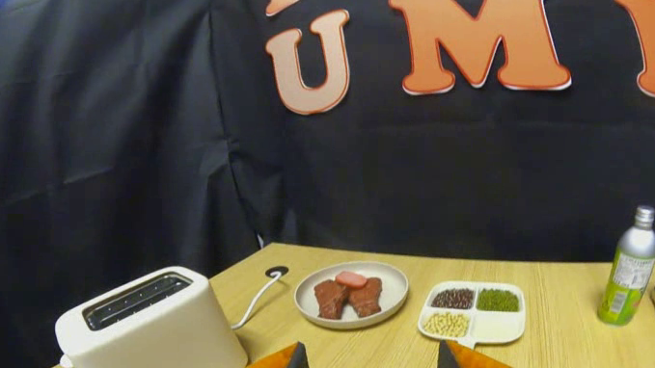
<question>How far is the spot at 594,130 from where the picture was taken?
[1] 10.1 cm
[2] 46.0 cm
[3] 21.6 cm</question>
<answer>2</answer>
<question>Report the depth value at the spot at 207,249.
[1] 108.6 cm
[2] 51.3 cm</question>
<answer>1</answer>
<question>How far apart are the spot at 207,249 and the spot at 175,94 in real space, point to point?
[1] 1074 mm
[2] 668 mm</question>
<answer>2</answer>
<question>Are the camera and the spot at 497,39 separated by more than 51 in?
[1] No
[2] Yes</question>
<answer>1</answer>
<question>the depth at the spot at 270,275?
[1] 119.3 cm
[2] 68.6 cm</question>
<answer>2</answer>
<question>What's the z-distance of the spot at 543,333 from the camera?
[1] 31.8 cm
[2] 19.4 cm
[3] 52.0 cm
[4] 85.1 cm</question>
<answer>1</answer>
